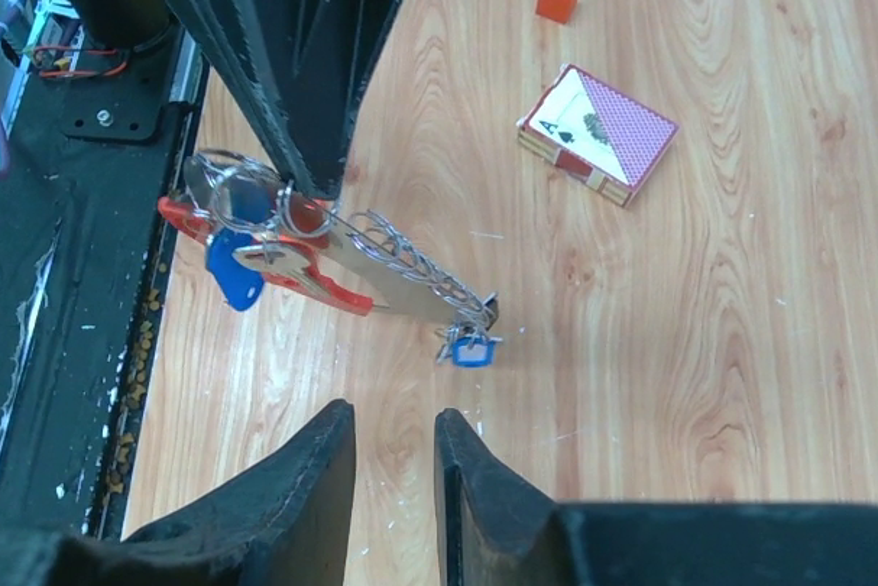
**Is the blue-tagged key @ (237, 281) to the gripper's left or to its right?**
Left.

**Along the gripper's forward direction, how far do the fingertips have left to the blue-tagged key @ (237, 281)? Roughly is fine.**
8 centimeters.

